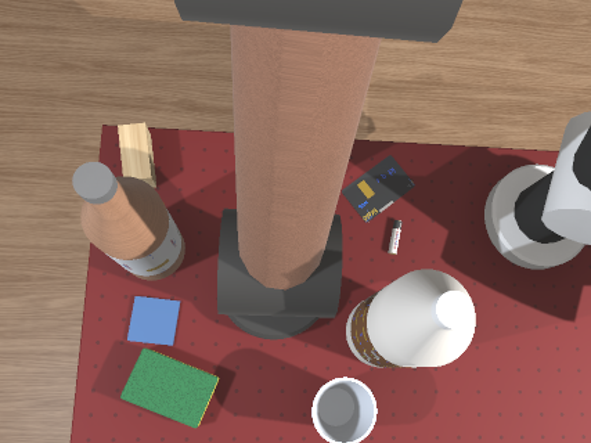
How far does pixel x=421, y=94 lie from the point of view of this shot in millimetres? Answer: 1757 mm
What distance separates the block seen at x=137, y=152 from the camera in millimetres? Answer: 785 mm
Compute the depth difference, pixel x=400, y=134 minus pixel x=130, y=323. Answer in millimetres. Answer: 949 mm
Depth of the card seen at x=378, y=188 from the viewer in millimetres? Answer: 836 mm
How far is the bottle seen at x=413, y=321 from the block seen at x=137, y=152 in millimetres? Answer: 418 mm
